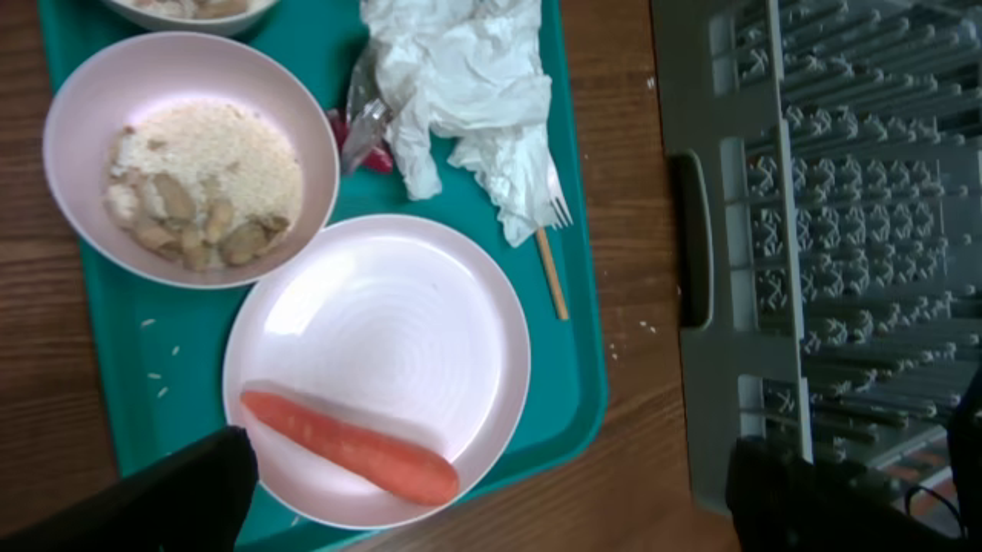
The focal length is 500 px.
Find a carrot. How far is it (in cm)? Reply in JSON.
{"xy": [410, 473], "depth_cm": 28.7}
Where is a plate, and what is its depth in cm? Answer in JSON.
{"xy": [379, 330], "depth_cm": 31.2}
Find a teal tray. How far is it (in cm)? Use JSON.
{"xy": [312, 36], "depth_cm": 29.9}
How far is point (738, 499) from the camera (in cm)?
9.2
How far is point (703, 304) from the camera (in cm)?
42.5
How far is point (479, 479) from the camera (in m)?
0.32
